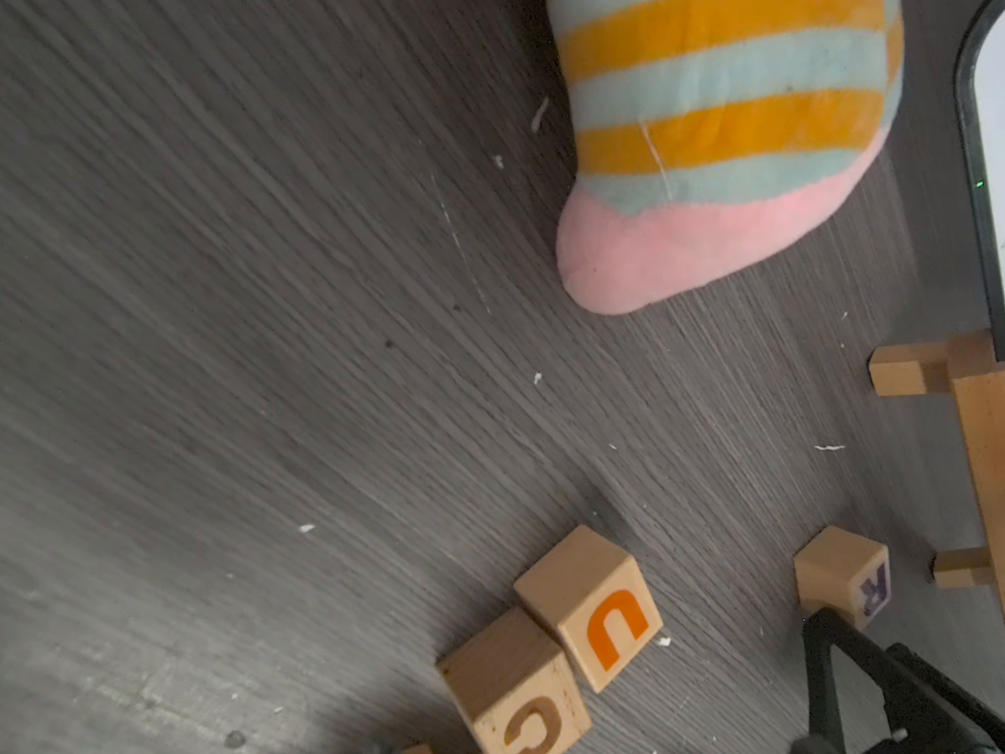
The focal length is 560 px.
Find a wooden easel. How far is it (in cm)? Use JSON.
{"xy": [912, 369], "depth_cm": 25.6}
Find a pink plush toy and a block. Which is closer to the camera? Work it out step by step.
Pink plush toy: at (732, 75), depth ≈ 10.5 cm
Block: at (587, 593), depth ≈ 15.9 cm
Compare the depths: 10.5 < 15.9
Closer to the camera: pink plush toy
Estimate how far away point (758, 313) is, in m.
0.22
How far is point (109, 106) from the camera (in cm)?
10.6
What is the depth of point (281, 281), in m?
0.13
